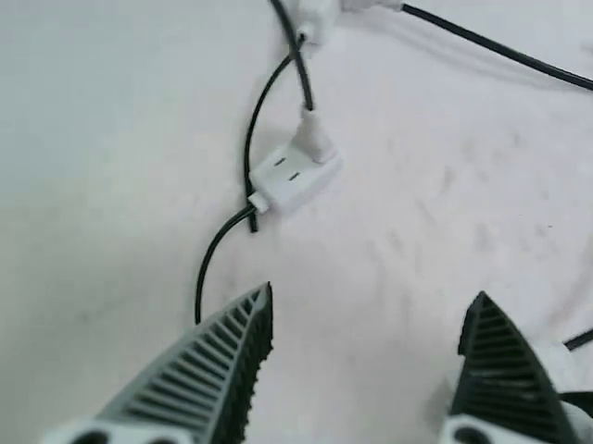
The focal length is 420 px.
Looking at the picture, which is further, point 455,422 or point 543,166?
point 543,166

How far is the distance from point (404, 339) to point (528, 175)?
11.6cm

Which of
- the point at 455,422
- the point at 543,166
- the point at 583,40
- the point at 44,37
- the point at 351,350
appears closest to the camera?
the point at 455,422

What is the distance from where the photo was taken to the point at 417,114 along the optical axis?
0.824ft

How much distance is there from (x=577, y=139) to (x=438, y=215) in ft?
0.303

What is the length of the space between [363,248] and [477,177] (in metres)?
0.077

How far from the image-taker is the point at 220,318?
0.107 meters

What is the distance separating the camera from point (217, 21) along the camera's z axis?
0.285 meters

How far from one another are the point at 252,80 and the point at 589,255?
0.710ft

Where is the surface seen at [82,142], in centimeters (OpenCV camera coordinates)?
(-13.2, -5.1, 26.2)

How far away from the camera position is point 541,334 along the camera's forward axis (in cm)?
20.8

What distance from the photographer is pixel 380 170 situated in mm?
242

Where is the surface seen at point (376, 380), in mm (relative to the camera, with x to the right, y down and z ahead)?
(40, 77, 207)

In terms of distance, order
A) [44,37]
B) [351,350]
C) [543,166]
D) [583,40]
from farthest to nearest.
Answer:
[44,37] > [583,40] > [543,166] > [351,350]

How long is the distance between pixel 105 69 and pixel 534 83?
0.271 metres

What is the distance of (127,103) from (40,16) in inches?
4.21

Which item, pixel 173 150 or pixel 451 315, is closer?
pixel 451 315

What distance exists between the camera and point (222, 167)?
0.819ft

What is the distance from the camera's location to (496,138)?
0.795 ft

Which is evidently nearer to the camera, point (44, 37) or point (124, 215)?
point (124, 215)

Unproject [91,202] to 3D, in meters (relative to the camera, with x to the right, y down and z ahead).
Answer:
(-0.121, -0.013, 0.248)

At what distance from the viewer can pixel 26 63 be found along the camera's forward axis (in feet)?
0.934

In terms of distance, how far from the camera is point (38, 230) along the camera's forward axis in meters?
0.245
